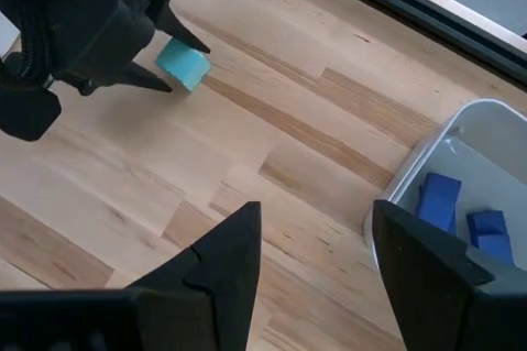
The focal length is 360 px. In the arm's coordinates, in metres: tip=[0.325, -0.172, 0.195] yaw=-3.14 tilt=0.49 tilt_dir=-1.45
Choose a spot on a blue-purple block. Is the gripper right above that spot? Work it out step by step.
Blue-purple block: pixel (440, 186)
Spot straight below the gripper: (314, 204)
Offset right in the picture: about 0.100 m
Offset up in the picture: about 0.015 m
Picture right, in the arm's axes = (cos(yaw), sin(yaw)) = (cos(-3.14), sin(-3.14)) = (-1.000, -0.002)
Picture up, in the arm's axes = (-sin(yaw), cos(yaw)) = (0.002, -1.000)
Move = offset right * picture right + offset up * picture up = 0.100 * (-1.000, -0.002) + 0.015 * (0.002, -1.000) = (-0.100, -0.015) m
New position = tip + move = (0.325, -0.172) + (-0.100, -0.015) = (0.225, -0.187) m
Length of the move = sqrt((-0.100)^2 + (-0.015)^2) = 0.101 m
Lined up (within 0.02 m)? 0.101 >= 0.02, so no
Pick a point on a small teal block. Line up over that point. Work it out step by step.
Small teal block: pixel (182, 59)
Spot straight below the gripper: (314, 204)
Offset right in the picture: about -0.110 m
Offset up in the picture: about 0.118 m
Picture right, in the arm's axes = (cos(yaw), sin(yaw)) = (cos(-3.14), sin(-3.14)) = (-1.000, -0.002)
Picture up, in the arm's axes = (-sin(yaw), cos(yaw)) = (0.002, -1.000)
Move = offset right * picture right + offset up * picture up = -0.110 * (-1.000, -0.002) + 0.118 * (0.002, -1.000) = (0.110, -0.118) m
New position = tip + move = (0.325, -0.172) + (0.110, -0.118) = (0.435, -0.290) m
Length of the move = sqrt(0.110^2 + (-0.118)^2) = 0.161 m
Lined up already (within 0.02 m)? 0.161 >= 0.02, so no
